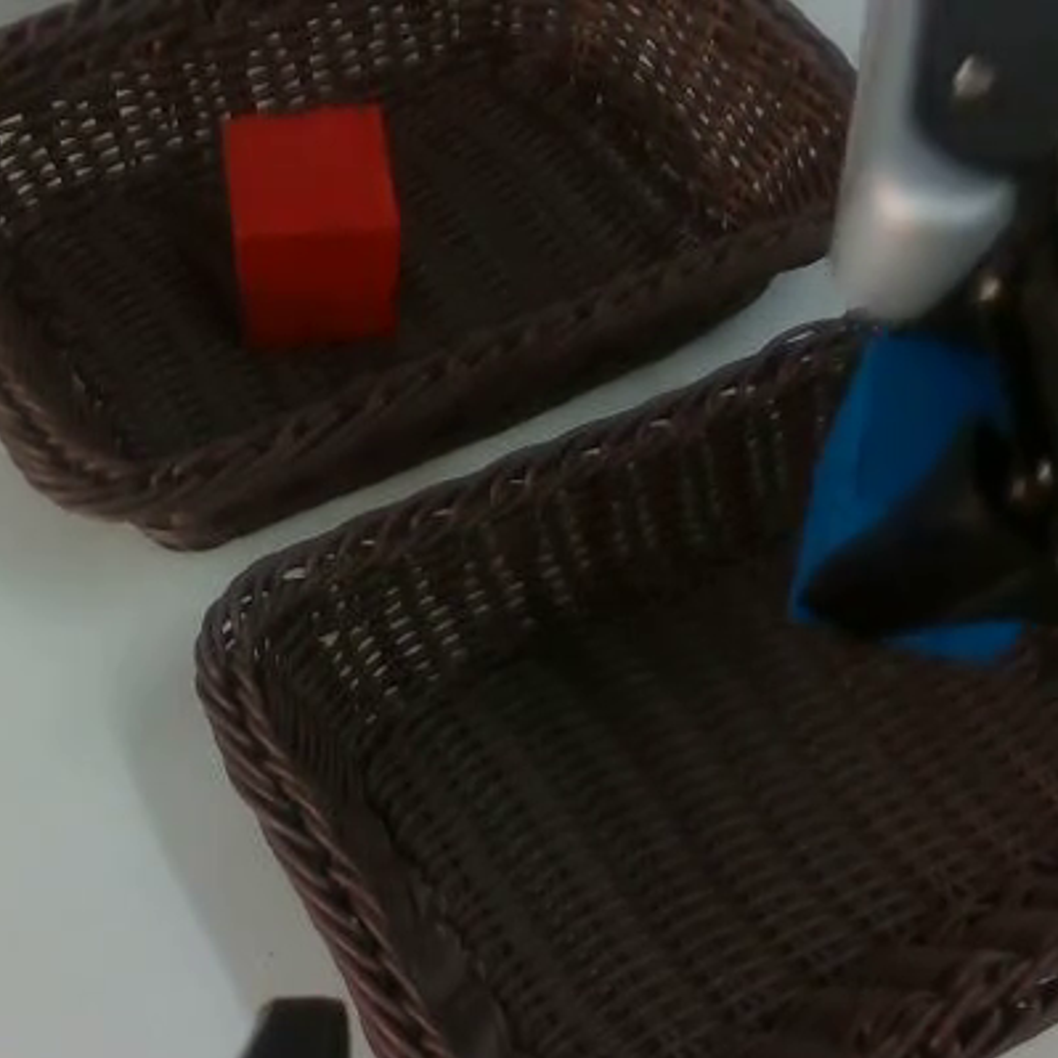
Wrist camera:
The red cube width? Roughly is fine. About 5 cm.
distance from camera to the red cube? Roughly is fine. About 48 cm.
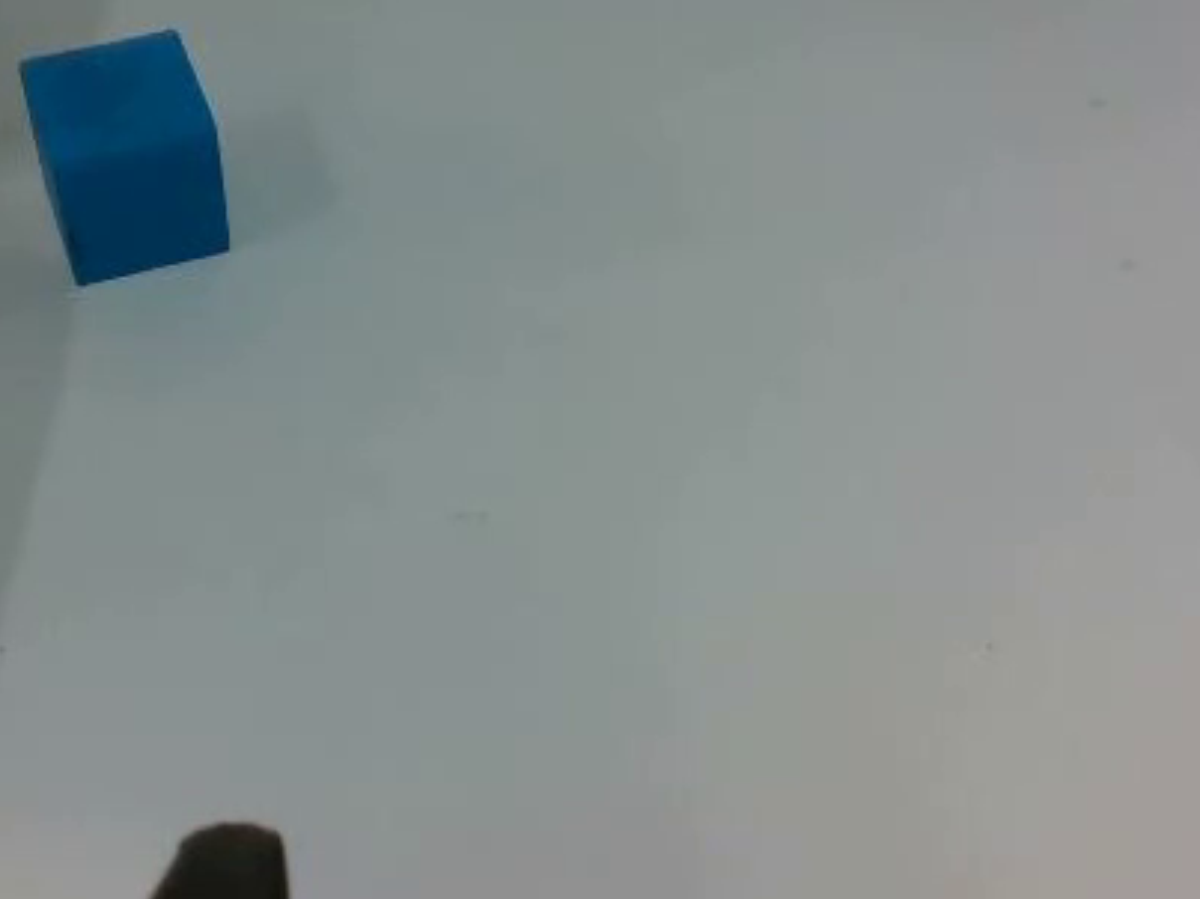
The blue cube width? Roughly is fine. About 5 cm.
distance from camera to the bare table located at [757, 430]? Roughly is fine. About 50 cm.
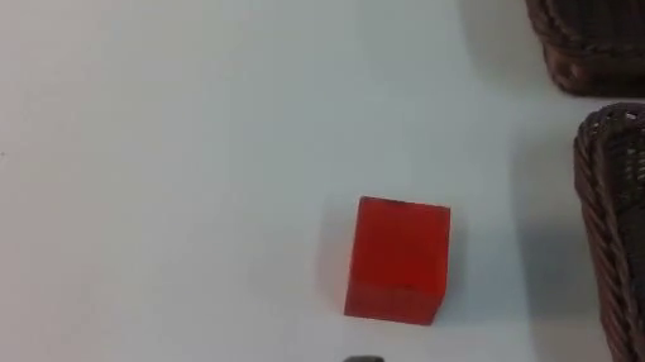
distance from camera to the red cube? Roughly is fine. About 39 cm.
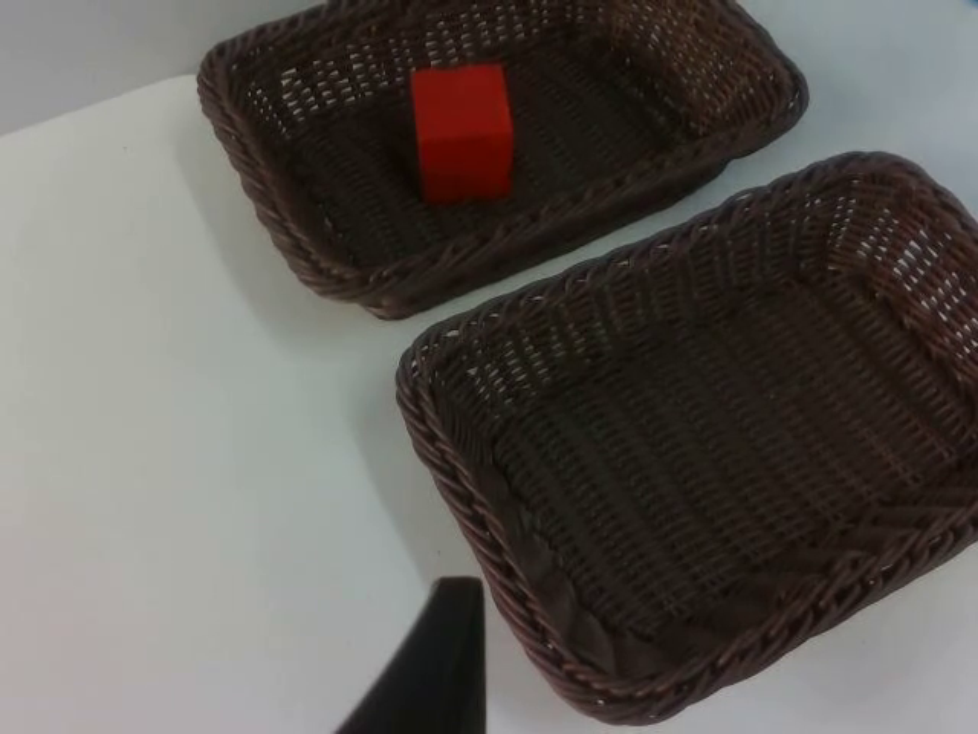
distance from camera to the red cube? Roughly is fine. About 48 cm.
